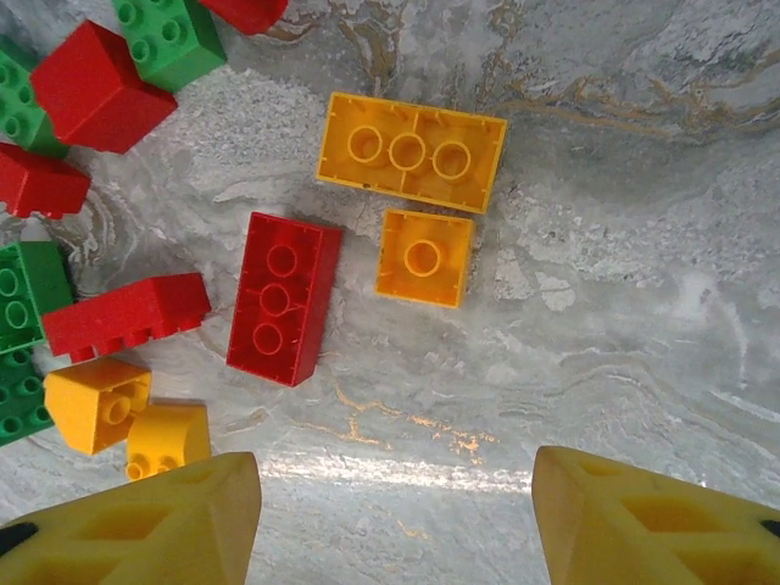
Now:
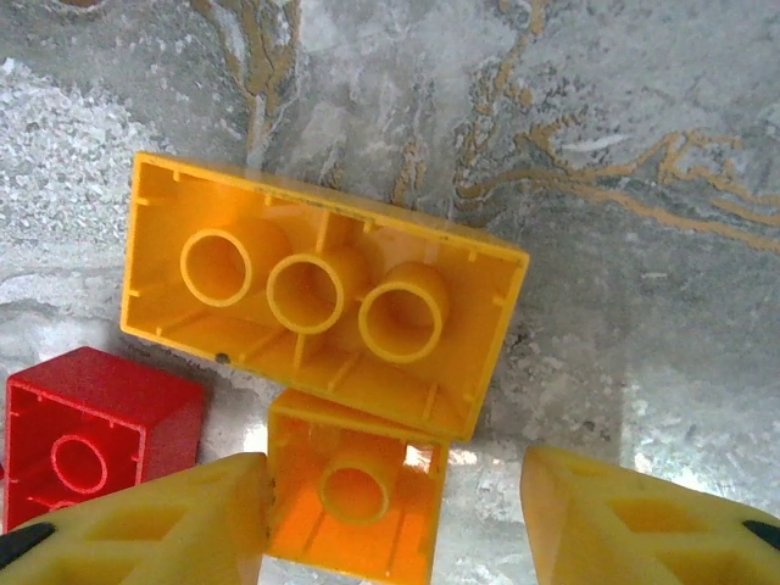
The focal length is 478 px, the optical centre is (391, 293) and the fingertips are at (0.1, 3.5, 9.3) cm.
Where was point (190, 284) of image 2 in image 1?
[351, 153]
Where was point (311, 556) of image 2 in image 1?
[399, 292]
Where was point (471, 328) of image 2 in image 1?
[483, 158]
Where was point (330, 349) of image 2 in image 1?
[415, 185]
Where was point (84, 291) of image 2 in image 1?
[274, 188]
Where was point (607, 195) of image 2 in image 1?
[551, 110]
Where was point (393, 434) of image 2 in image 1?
[445, 218]
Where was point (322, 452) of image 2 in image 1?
[408, 237]
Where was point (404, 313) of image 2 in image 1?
[452, 162]
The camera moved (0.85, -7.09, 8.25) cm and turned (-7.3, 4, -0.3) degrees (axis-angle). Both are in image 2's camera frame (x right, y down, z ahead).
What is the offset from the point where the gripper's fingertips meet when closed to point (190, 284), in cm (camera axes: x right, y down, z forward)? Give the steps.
Match in image 1: (351, 153)
Lens distortion: small
With the camera's turn undone = (351, 153) rotated by (7.3, -4, 0.3) degrees = (315, 82)
Disparity in y = 82 − 284 = -202 px
Pixels from centre = 82 − 293 = -211 px
Depth = (focal length × move down − pixels from centre × move ahead) / disparity = (478 × (-7.09) − (-211) × 8.25) / (-202) = (-3389.02 − (-1740.75)) / (-202) = -1648.27 / (-202) = 8.2 cm
Right of the camera = (x − centre x) × depth / focal length = (190 − 391) × 8.2 / 478 = -3.4 cm
Down from the camera = (y − centre y) × depth / focal length = (284 − 293) × 8.2 / 478 = -0.2 cm
Offset = (right, down, depth) − fingertips = (-3.4, -0.2, 8.2) − (0.1, 3.5, 9.3) = (-3.5, -3.7, -1.1) cm
Between the fingers? no
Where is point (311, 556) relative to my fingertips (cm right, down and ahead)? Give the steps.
Match in image 1: (399, 292)
Lens distortion: small
With the camera's turn undone = (399, 292) rotated by (7.3, -4, 0.3) degrees = (366, 231)
Disparity in y = 231 − 556 = -325 px
Pixels from centre = 231 − 293 = -62 px
Depth = (focal length × move down − pixels from centre × move ahead) / disparity = (478 × (-7.09) − (-62) × 8.25) / (-325) = (-3389.02 − (-511.5)) / (-325) = -2877.52 / (-325) = 8.9 cm
Right of the camera = (x − centre x) × depth / focal length = (311 − 391) × 8.9 / 478 = -1.5 cm
Down from the camera = (y − centre y) × depth / focal length = (556 − 293) × 8.9 / 478 = 4.9 cm
Offset = (right, down, depth) − fingertips = (-1.5, 4.9, 8.9) − (0.1, 3.5, 9.3) = (-1.6, 1.4, -0.4) cm
Between the fingers? maybe
